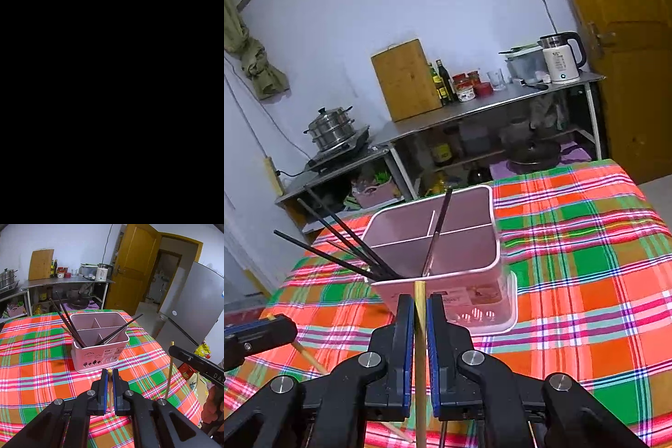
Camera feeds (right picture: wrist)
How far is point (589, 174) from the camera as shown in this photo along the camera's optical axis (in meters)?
0.513

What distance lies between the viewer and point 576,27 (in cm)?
128.9

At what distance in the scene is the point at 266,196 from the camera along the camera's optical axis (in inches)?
52.19

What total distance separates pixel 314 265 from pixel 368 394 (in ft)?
1.888

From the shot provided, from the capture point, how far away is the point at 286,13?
1197mm

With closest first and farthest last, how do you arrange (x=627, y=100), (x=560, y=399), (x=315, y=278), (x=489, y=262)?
(x=560, y=399), (x=489, y=262), (x=315, y=278), (x=627, y=100)

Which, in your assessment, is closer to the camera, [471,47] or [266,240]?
[266,240]

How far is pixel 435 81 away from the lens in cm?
148.3

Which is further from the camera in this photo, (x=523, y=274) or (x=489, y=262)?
(x=523, y=274)

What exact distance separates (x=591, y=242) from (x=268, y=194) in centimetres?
156.0

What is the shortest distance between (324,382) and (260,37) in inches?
83.15

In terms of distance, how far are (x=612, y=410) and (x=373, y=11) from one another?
1884 millimetres

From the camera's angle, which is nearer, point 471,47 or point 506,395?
point 506,395

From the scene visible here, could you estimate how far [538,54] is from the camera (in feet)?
3.947

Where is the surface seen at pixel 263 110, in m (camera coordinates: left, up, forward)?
(1.102, 0.714, 1.357)

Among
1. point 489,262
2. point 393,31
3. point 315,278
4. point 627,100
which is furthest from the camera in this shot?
point 393,31

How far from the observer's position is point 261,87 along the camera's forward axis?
1347 millimetres

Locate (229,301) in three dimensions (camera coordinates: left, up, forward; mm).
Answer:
(1970, -709, 1929)

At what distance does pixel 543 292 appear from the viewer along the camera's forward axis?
331mm

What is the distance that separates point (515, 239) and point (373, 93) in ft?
5.003

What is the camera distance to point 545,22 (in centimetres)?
129.5

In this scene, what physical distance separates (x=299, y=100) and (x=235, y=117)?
50.0 cm

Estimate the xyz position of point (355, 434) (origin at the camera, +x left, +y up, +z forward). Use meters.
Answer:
(0.019, -0.046, 0.046)
